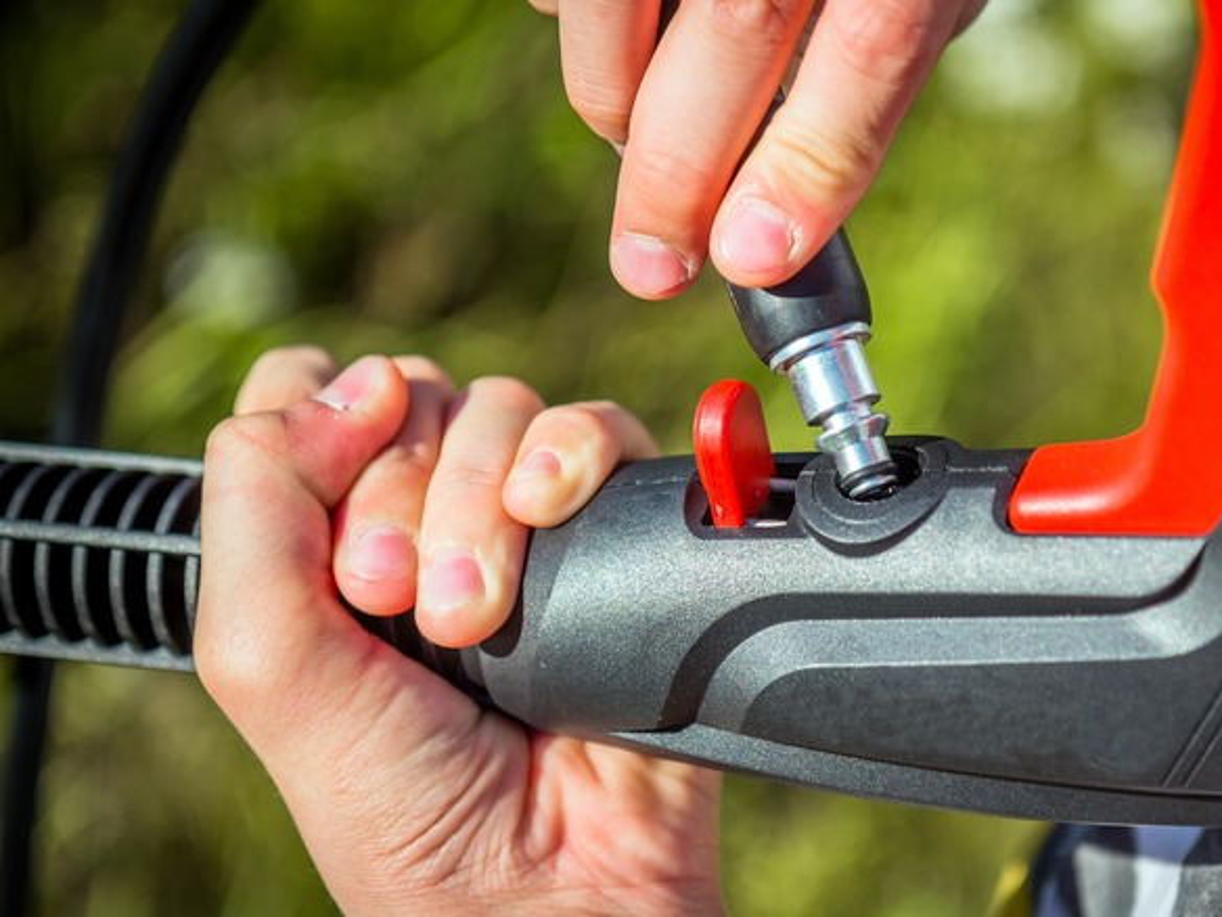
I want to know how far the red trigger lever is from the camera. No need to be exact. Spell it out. Forty-two centimetres.
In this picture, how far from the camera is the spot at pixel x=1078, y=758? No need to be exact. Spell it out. Thirty-nine centimetres.
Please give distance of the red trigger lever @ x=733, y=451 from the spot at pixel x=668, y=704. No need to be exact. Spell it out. Five centimetres.
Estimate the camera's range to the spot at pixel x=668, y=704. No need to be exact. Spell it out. Forty-two centimetres.
